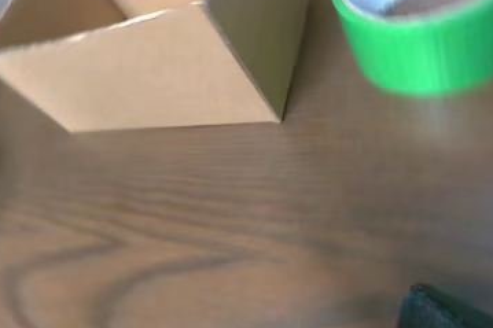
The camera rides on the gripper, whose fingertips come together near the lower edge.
Prompt: Which way to the green tape roll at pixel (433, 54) from the tool tip, left or right?
Response: Right.

Prompt: Along the gripper's forward direction, how far do the fingertips have left to the green tape roll? A rough figure will do.
Response: About 133 mm.

Prompt: For pointing straight at the green tape roll, is the needed shift up or down in the camera frame?
Response: Up.

